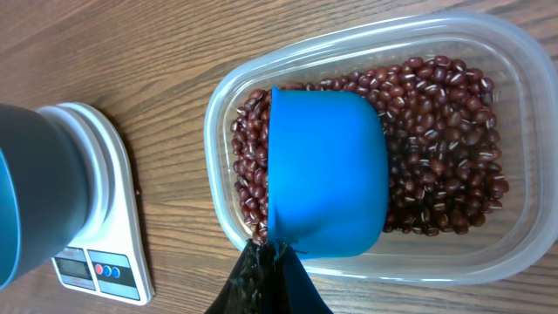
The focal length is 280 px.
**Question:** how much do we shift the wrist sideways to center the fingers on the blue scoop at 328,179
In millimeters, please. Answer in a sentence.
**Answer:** To be in line with the blue scoop at 328,179, the fingertips should slide 20 millimeters right.

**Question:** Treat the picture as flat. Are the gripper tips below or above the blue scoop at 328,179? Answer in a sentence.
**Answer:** The gripper tips appear below the blue scoop at 328,179 in the picture.

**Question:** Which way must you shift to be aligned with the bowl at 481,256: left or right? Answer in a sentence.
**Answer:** With respect to the fingers, the bowl at 481,256 is located on the right.

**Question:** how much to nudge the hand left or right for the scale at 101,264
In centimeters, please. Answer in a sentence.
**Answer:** To be in line with the scale at 101,264, the fingertips should slide 19 centimeters left.

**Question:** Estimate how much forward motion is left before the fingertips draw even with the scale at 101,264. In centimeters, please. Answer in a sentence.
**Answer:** The remaining forward travel before the fingers are even with the scale at 101,264 is 16 centimeters.

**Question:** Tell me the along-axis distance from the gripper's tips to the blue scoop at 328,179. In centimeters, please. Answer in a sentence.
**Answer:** To be level with the blue scoop at 328,179, the gripper must still advance 3 centimeters.

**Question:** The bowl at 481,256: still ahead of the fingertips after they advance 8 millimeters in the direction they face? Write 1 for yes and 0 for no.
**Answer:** 1

